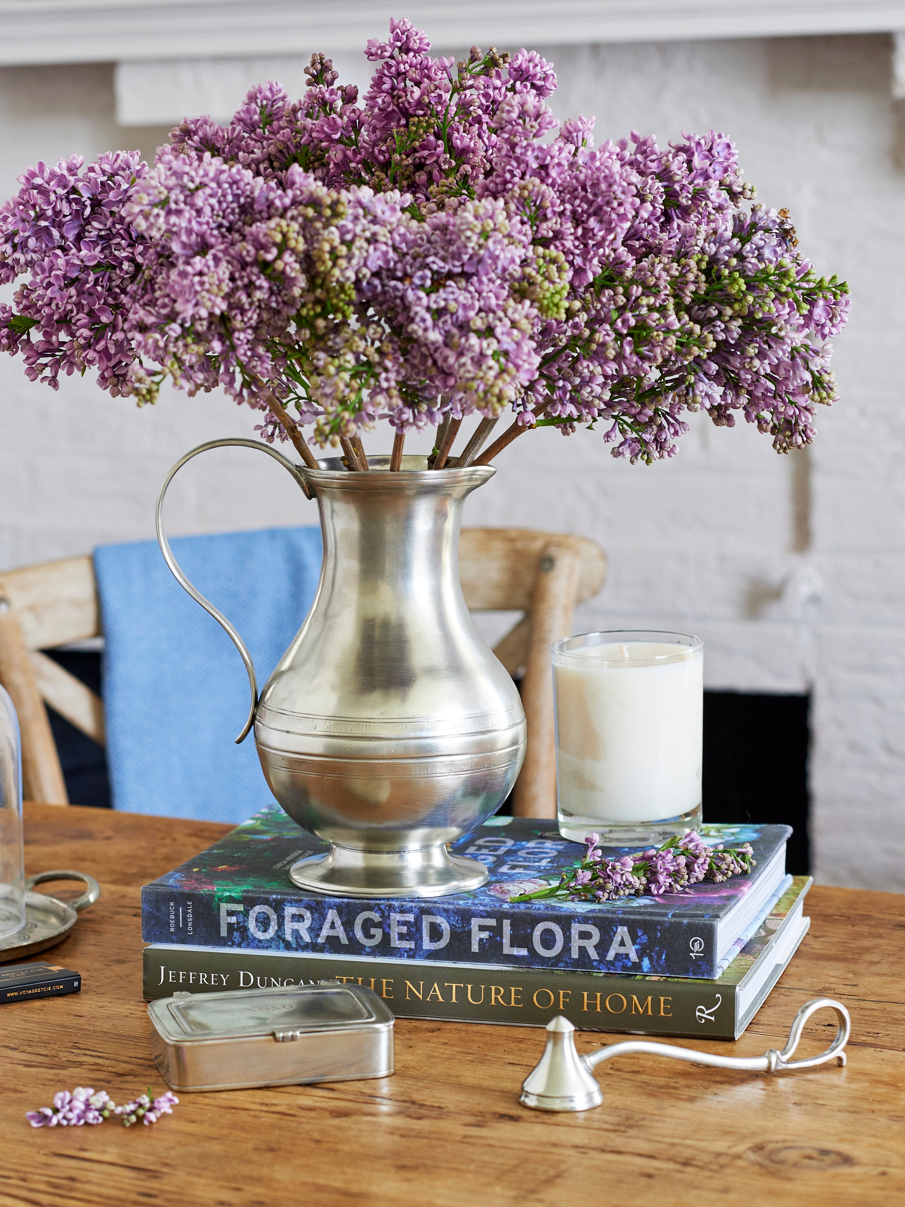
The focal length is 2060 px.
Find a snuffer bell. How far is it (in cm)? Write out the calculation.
Position in the image: (584, 1089)
Opposite edges: (524, 1082), (849, 1031)
Apparent size = sqrt((849 - 524)**2 + (1082 - 1031)**2) = 329 px
Real size ~ 14.7 cm
Distance from the camera = focal length * real size / apparent size = 2060 * 14.7 / 329 = 92.0 cm
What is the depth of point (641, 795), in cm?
106.9
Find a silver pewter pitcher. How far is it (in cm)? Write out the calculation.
Position in the image: (385, 688)
Opposite edges: (370, 460), (400, 895)
Apparent size = sqrt((400 - 370)**2 + (895 - 460)**2) = 436 px
Real size ~ 21.5 cm
Distance from the camera = focal length * real size / apparent size = 2060 * 21.5 / 436 = 101.6 cm
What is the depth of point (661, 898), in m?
0.998
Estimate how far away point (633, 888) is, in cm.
100.3
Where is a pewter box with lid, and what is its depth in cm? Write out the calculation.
Position in the image: (271, 1037)
Opposite edges: (152, 1042), (391, 1032)
Apparent size = sqrt((391 - 152)**2 + (1042 - 1032)**2) = 239 px
Real size ~ 10.9 cm
Distance from the camera = focal length * real size / apparent size = 2060 * 10.9 / 239 = 93.9 cm
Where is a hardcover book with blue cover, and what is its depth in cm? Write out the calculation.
Position in the image: (460, 921)
Opposite edges: (141, 897), (759, 911)
Apparent size = sqrt((759 - 141)**2 + (911 - 897)**2) = 618 px
Real size ~ 30.5 cm
Distance from the camera = focal length * real size / apparent size = 2060 * 30.5 / 618 = 101.7 cm
